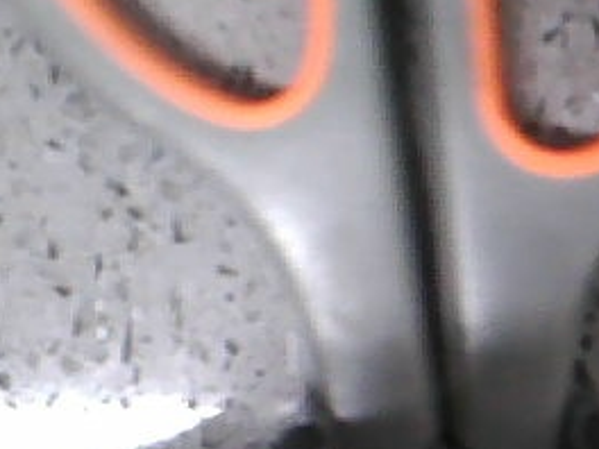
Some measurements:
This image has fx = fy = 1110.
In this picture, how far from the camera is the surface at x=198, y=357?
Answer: About 12.9 cm.
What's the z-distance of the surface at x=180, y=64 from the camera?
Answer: About 12.4 cm.
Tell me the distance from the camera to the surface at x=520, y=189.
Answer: About 11.2 cm.
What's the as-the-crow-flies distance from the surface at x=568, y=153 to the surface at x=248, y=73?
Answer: About 3.7 cm.
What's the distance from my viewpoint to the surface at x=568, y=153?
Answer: About 12.2 cm.
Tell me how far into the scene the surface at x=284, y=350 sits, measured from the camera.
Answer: About 12.9 cm.
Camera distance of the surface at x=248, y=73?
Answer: About 12.6 cm.
